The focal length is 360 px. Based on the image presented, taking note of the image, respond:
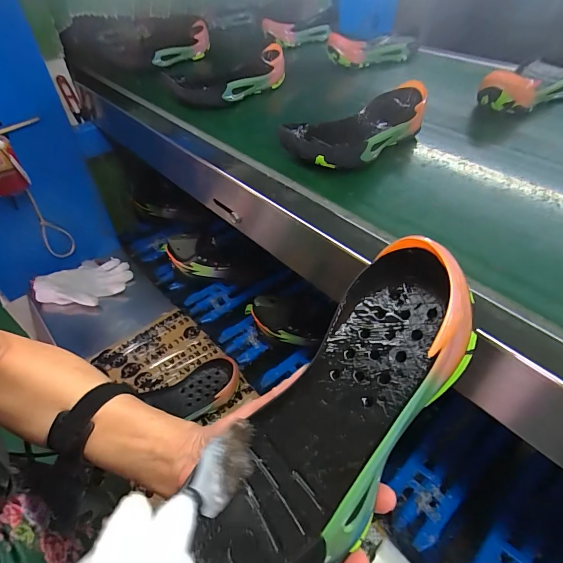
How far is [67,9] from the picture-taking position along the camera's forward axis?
677mm

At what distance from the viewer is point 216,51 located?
1085 millimetres

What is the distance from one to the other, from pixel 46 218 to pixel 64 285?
0.492 ft

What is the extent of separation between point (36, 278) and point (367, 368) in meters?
0.81

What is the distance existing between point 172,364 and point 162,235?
0.45 m

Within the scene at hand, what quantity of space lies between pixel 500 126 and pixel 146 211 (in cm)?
83.7

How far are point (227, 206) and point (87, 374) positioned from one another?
0.27m

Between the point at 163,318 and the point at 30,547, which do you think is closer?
the point at 30,547

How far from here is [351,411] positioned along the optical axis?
0.23 meters

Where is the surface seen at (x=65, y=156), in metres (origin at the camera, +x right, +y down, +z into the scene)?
(-0.445, -0.258, 0.743)

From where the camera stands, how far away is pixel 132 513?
0.19 meters

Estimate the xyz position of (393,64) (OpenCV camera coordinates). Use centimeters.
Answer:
(23.0, -44.8, 75.6)

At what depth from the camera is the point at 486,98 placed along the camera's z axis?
571 millimetres

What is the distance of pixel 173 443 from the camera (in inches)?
11.15

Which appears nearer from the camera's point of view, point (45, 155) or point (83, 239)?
point (45, 155)

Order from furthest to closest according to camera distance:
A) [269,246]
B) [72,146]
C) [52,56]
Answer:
[72,146], [52,56], [269,246]

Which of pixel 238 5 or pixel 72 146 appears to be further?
pixel 238 5

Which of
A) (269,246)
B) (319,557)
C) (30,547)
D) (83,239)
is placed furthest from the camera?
(83,239)

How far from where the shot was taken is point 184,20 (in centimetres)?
84.9

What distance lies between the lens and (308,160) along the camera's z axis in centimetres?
44.9

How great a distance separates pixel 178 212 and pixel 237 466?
0.86m

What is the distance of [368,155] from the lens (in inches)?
17.78

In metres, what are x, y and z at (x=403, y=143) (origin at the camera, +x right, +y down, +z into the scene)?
(0.169, -0.191, 0.508)
